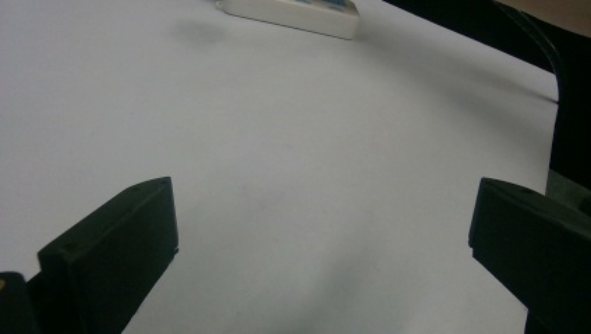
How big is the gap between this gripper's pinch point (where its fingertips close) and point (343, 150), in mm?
121

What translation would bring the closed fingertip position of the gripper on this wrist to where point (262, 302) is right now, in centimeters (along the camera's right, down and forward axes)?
(-2.5, 5.6, 2.8)

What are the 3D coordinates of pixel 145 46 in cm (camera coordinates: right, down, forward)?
(-13.6, -11.0, 27.3)

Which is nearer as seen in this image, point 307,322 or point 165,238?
point 165,238

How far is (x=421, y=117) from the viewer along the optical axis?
29.0 cm

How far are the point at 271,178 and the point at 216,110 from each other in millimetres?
76

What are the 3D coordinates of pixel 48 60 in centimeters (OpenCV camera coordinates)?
(-19.0, -8.2, 23.0)

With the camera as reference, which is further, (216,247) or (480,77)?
(480,77)

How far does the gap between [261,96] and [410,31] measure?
325 millimetres

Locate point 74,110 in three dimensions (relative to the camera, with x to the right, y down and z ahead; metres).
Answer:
(-0.148, -0.038, 0.200)

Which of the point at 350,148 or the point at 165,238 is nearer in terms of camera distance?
the point at 165,238

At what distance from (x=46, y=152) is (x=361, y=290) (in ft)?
0.63

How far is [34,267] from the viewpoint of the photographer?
0.13 m

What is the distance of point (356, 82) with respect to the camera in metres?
0.31

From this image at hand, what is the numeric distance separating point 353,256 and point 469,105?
25.5 centimetres

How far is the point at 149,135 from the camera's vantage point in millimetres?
198

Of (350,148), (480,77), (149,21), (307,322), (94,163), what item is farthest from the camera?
(480,77)

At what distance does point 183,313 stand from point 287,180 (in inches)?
3.82

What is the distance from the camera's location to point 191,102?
9.12 inches

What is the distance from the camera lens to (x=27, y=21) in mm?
260

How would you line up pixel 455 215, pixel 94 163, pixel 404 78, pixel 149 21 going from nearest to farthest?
pixel 94 163 → pixel 455 215 → pixel 149 21 → pixel 404 78

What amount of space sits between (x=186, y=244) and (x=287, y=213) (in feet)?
0.19

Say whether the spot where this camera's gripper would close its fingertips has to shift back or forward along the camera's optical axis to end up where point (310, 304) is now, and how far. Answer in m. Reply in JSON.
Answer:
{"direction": "forward", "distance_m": 0.032}

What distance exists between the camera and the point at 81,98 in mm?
209

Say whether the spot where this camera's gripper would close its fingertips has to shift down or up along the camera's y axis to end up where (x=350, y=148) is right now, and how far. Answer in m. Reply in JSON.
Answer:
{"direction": "up", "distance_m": 0.022}

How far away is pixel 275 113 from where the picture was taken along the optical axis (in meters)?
0.24

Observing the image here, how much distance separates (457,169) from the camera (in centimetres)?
24.6
